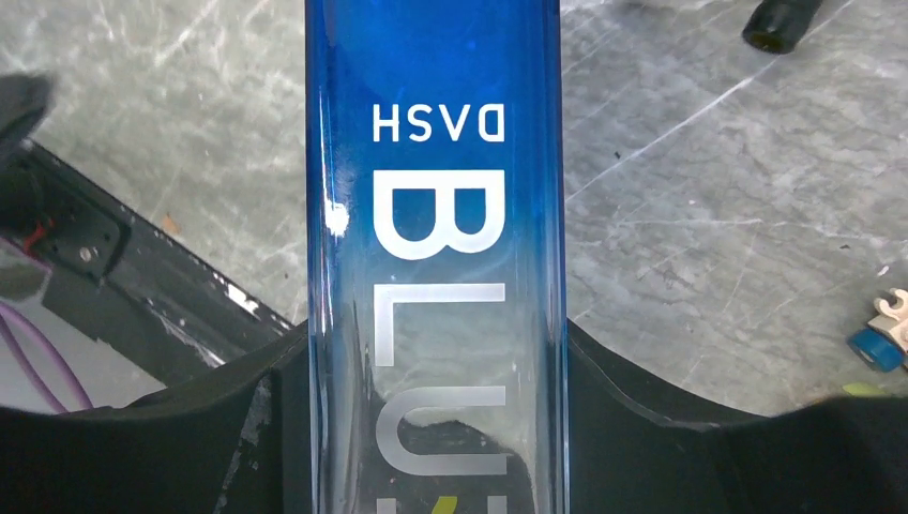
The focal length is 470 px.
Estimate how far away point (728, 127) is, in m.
0.308
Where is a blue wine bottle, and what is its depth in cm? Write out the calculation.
Position in the image: (436, 197)
Endpoints: (308, 259), (562, 254)
Size in pixels = √((562 − 308)² + (259 − 254)²) = 254 px
Physical size ≈ 5.7 cm
Distance from the camera = focal length × physical size ÷ size in pixels = 470 × 5.7 ÷ 254 = 10.5 cm
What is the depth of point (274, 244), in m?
0.380
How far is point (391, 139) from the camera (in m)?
0.103
